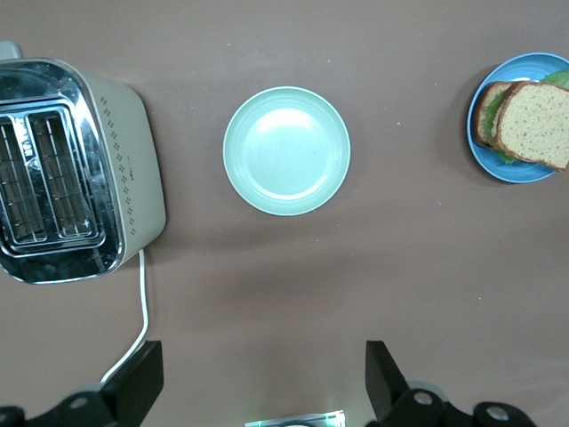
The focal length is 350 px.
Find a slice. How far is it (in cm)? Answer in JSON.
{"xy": [532, 132], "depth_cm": 50.9}
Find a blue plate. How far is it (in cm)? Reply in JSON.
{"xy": [530, 66], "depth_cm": 54.3}
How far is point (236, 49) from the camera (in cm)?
52.8
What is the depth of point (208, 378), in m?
0.65
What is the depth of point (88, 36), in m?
0.52
